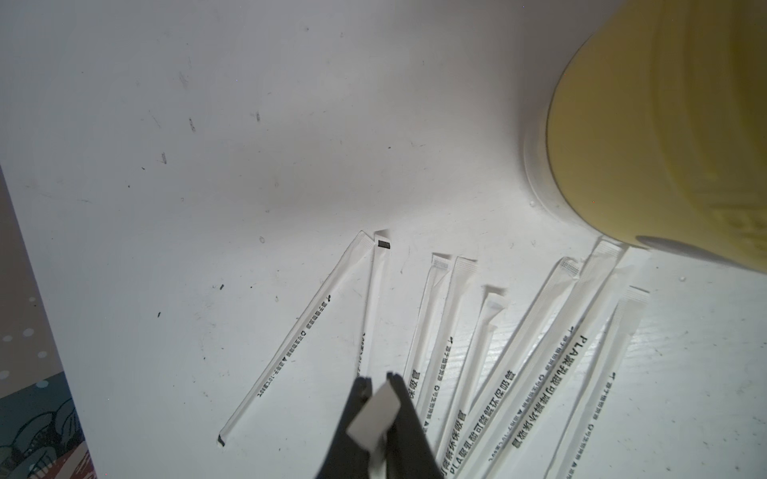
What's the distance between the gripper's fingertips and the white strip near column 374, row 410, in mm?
21
